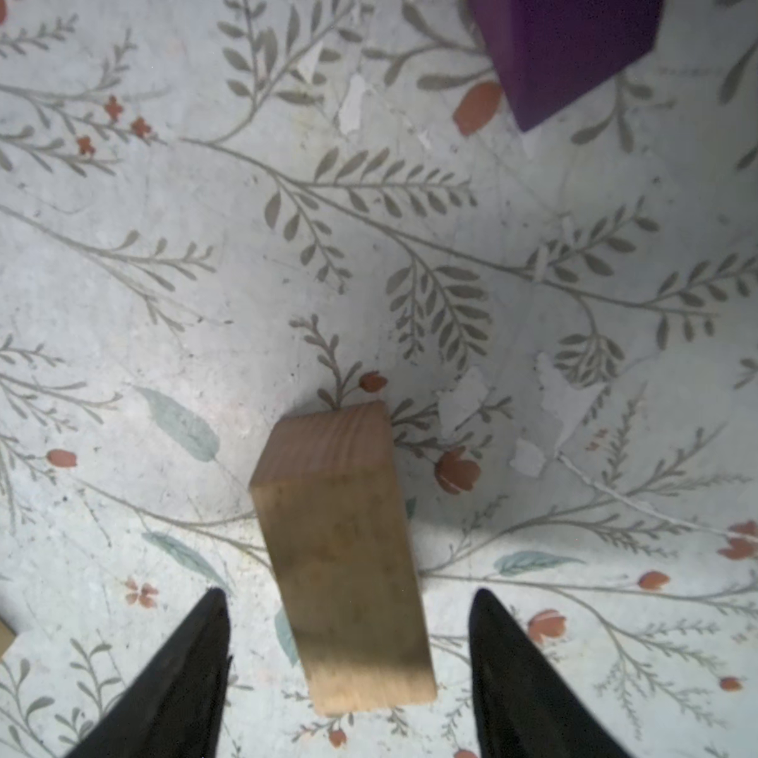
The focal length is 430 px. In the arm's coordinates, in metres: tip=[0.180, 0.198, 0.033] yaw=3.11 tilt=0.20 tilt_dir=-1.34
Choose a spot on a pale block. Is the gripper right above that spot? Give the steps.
Pale block: at (343, 559)
Going straight down, the gripper lands at: (346, 612)
Error right in the image: about 0.000 m
Error up in the image: about 0.015 m
Image right, in the arm's axes = (cos(yaw), sin(yaw)) = (cos(3.11), sin(3.11)) = (-1.000, 0.032)
Image up, in the arm's axes = (-sin(yaw), cos(yaw)) = (-0.032, -1.000)
Move = error right * image right + error up * image up = 0.000 * (-1.000, 0.032) + 0.015 * (-0.032, -1.000) = (0.000, -0.015) m
Goal = tip + move = (0.180, 0.198) + (0.000, -0.015) = (0.180, 0.183) m
Length of the move = sqrt(0.000^2 + (-0.015)^2) = 0.015 m
Lined up (within 0.02 m)? 0.015 < 0.02, so yes
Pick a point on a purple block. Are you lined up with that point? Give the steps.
Purple block: at (560, 46)
Going straight down, the gripper lands at: (346, 612)
Error right in the image: about 0.039 m
Error up in the image: about 0.105 m
Image right, in the arm's axes = (cos(yaw), sin(yaw)) = (cos(3.11), sin(3.11)) = (-1.000, 0.032)
Image up, in the arm's axes = (-sin(yaw), cos(yaw)) = (-0.032, -1.000)
Move = error right * image right + error up * image up = 0.039 * (-1.000, 0.032) + 0.105 * (-0.032, -1.000) = (-0.042, -0.104) m
Goal = tip + move = (0.180, 0.198) + (-0.042, -0.104) = (0.138, 0.094) m
Length of the move = sqrt((-0.042)^2 + (-0.104)^2) = 0.112 m
Lined up (within 0.02 m)? 0.112 >= 0.02, so no
